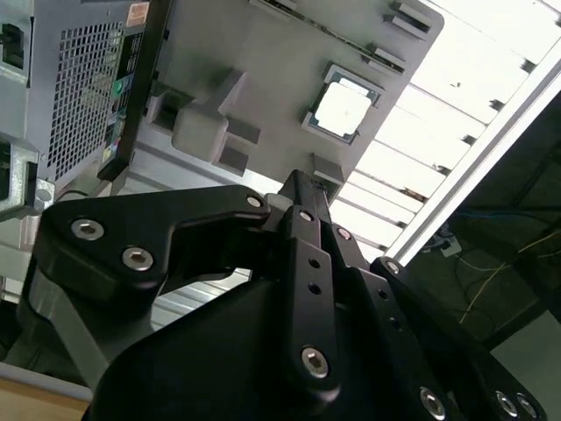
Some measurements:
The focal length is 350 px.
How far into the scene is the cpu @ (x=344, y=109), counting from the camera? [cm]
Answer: Around 32 centimetres.
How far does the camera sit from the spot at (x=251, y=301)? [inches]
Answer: The spot at (x=251, y=301) sits about 3 inches away.
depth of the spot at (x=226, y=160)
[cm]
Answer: I'd estimate 34 centimetres.
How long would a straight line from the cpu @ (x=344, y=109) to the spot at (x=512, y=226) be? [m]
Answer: roughly 1.34 metres
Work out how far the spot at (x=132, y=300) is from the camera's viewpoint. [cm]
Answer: Close to 7 centimetres.
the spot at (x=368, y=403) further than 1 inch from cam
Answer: Yep.
